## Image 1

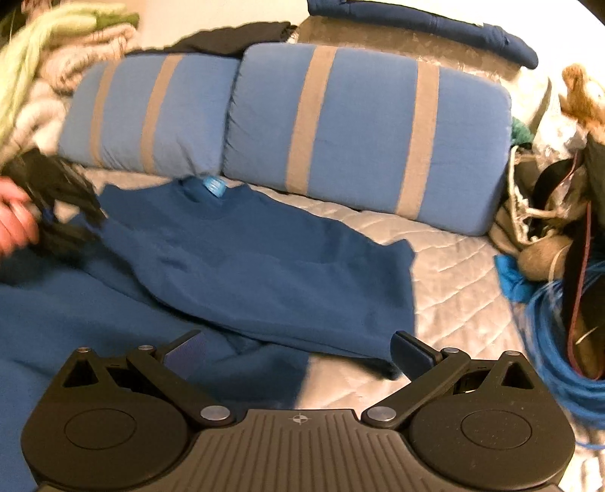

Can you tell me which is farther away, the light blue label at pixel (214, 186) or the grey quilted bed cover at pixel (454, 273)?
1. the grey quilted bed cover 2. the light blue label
2.
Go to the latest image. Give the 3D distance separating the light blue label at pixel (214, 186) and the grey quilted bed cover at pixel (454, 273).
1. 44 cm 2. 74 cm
1.
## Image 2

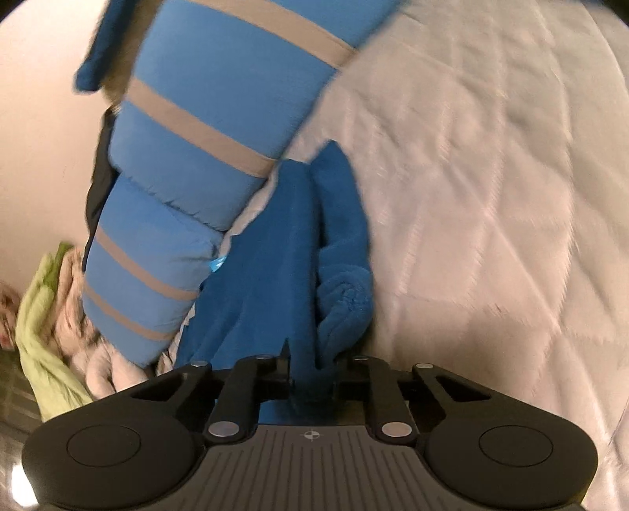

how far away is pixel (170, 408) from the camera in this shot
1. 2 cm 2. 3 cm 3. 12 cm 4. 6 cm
4.
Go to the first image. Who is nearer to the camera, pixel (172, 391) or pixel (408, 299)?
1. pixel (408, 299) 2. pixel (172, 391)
2.
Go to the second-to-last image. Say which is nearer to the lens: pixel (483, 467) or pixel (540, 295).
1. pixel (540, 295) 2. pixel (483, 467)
2.
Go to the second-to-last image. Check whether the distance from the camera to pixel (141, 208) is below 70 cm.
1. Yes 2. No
1.
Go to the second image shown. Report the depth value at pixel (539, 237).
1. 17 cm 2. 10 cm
2.
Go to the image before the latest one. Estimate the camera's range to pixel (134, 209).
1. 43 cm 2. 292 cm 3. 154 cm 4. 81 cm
1.
